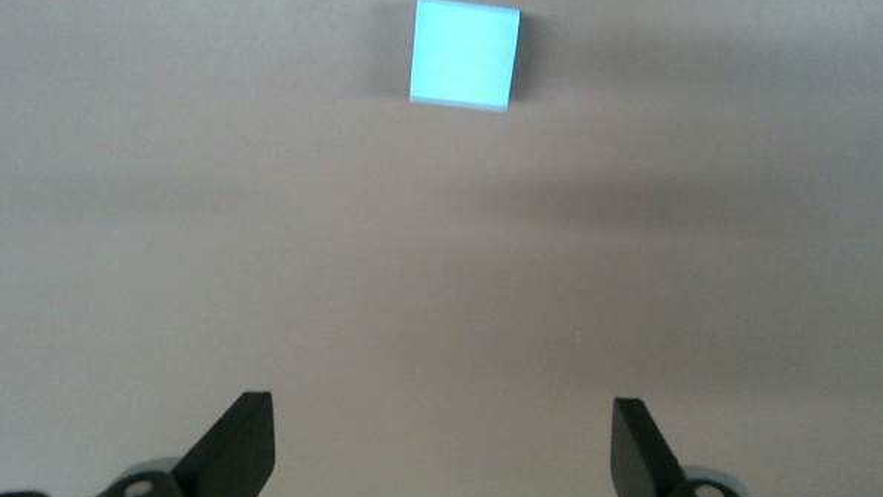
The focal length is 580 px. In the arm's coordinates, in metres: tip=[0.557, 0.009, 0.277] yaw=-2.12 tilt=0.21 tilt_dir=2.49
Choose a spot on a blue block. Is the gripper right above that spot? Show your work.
Blue block: at (466, 54)
Spot straight below the gripper: (473, 185)
Gap right in the picture: about 0.000 m
Gap up in the picture: about 0.097 m
Picture right, in the arm's axes = (cos(yaw), sin(yaw)) = (cos(-2.12), sin(-2.12)) = (-0.522, -0.853)
Picture up, in the arm's axes = (-sin(yaw), cos(yaw)) = (0.853, -0.522)
Move = gap right * picture right + gap up * picture up = 0.000 * (-0.522, -0.853) + 0.097 * (0.853, -0.522) = (0.083, -0.051) m
Goal = tip + move = (0.557, 0.009) + (0.083, -0.051) = (0.640, -0.042) m
Length of the move = sqrt(0.083^2 + (-0.051)^2) = 0.097 m
Lined up (within 0.02 m)? 0.097 >= 0.02, so no
